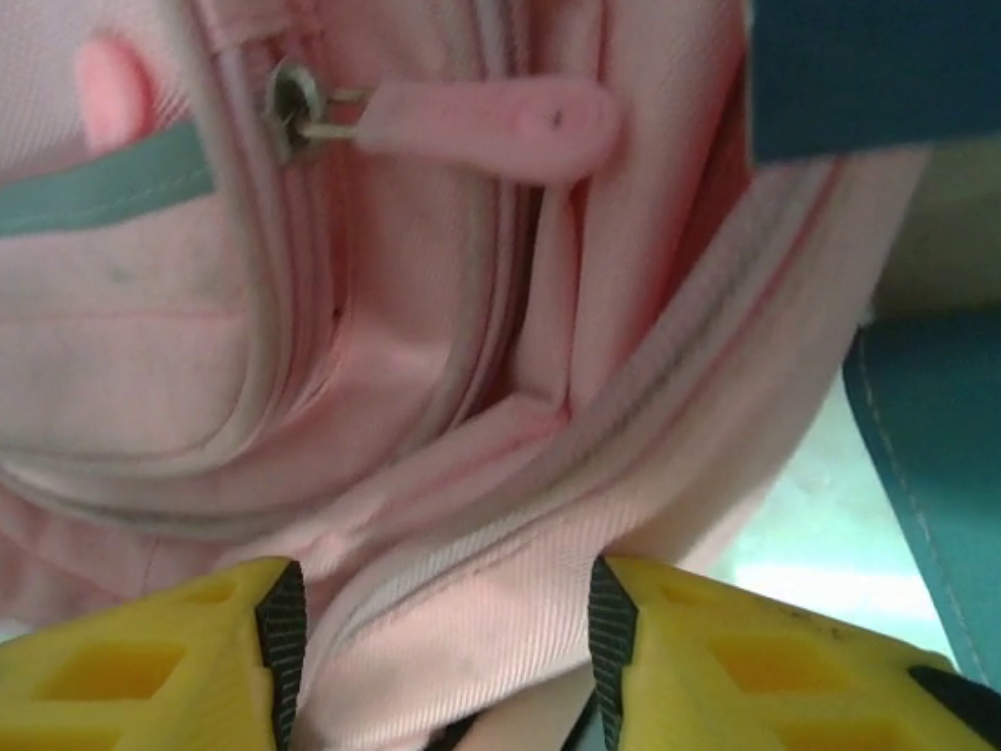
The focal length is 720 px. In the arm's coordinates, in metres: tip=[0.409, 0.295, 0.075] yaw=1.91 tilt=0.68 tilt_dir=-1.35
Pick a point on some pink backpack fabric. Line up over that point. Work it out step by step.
Pink backpack fabric: at (490, 338)
Spot straight below the gripper: (480, 563)
Gap right in the picture ≈ -0.010 m
Gap up in the picture ≈ 0.026 m
Picture right, in the arm's axes = (cos(yaw), sin(yaw)) = (cos(1.91), sin(1.91)) = (-0.333, 0.943)
Picture up, in the arm's axes = (-sin(yaw), cos(yaw)) = (-0.943, -0.333)
Move = gap right × picture right + gap up × picture up = -0.010 × (-0.333, 0.943) + 0.026 × (-0.943, -0.333) = (-0.021, -0.018) m
New position = tip + move = (0.409, 0.295) + (-0.021, -0.018) = (0.388, 0.277) m
Distance to move = √((-0.021)² + (-0.018)²) = 0.028 m
Lined up before the move (within 0.02 m)? 0.028 ≥ 0.02, so no
